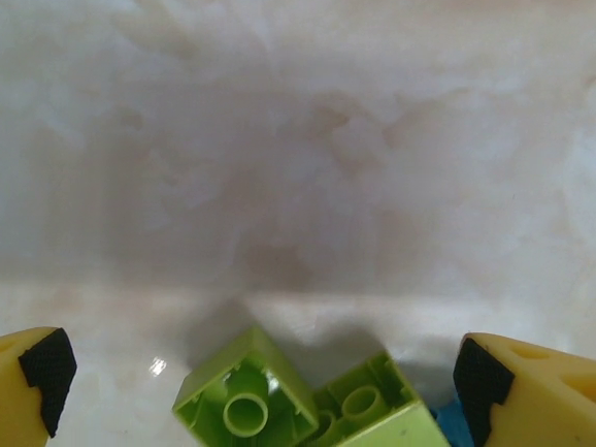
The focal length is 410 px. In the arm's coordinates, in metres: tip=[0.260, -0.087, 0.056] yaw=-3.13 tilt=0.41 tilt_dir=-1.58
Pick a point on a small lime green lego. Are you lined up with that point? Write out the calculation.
Small lime green lego: at (246, 397)
Spot straight below the gripper: (260, 295)
Gap right in the picture ≈ -0.004 m
Gap up in the picture ≈ -0.028 m
Picture right, in the arm's axes = (cos(yaw), sin(yaw)) = (cos(-3.13), sin(-3.13)) = (-1.000, -0.012)
Picture up, in the arm's axes = (-sin(yaw), cos(yaw)) = (0.012, -1.000)
Move = gap right · picture right + gap up · picture up = -0.004 · (-1.000, -0.012) + (-0.028) · (0.012, -1.000) = (0.004, 0.028) m
Target = tip + move = (0.260, -0.087) + (0.004, 0.028) = (0.264, -0.059) m
Distance to move = √(0.004² + 0.028²) = 0.028 m
Lined up (within 0.02 m)? 0.028 ≥ 0.02, so no
